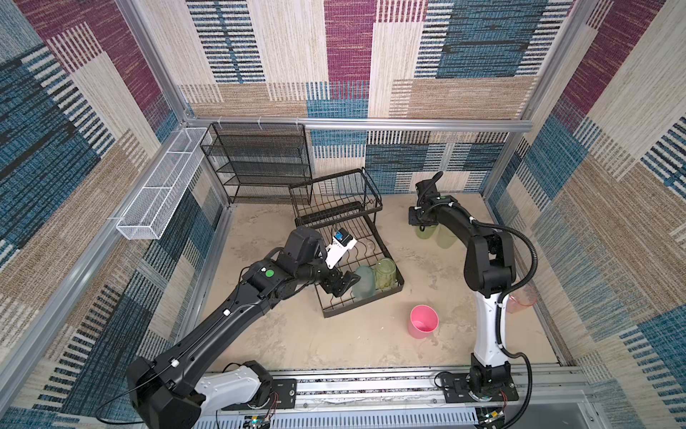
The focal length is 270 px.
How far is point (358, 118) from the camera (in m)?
0.987
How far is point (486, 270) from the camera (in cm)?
59.4
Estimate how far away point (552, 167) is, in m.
0.865
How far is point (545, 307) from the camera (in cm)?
92.3
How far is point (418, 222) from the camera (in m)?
0.960
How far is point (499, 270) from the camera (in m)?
0.602
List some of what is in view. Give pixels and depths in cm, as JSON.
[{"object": "bright green translucent cup", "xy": [385, 267], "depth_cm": 89.1}]
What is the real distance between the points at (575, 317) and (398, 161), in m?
0.789
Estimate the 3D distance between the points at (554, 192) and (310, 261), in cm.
81.5
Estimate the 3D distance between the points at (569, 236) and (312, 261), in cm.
77.6
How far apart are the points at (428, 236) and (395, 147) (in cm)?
38.2
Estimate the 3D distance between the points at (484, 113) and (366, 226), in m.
0.597
